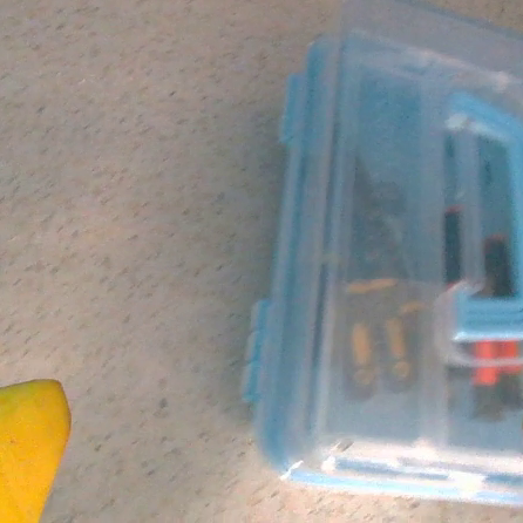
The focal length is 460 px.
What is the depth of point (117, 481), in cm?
24.9
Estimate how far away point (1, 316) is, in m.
0.26
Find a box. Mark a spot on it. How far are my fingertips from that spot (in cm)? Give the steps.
Where the fingertips would meet: pixel (294, 408), depth ≈ 9.3 cm
Box: pixel (471, 299), depth ≈ 20.1 cm
Ahead = object depth - fingertip depth = 20.1 - 9.3 = 10.8 cm
Right of the fingertips ≈ 8.0 cm
Down from the fingertips ≈ -0.8 cm
Distance = √(ahead² + right² + down²) = √(10.8² + 8.0² + (-0.8)²) = 13.5 cm
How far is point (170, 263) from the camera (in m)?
0.30
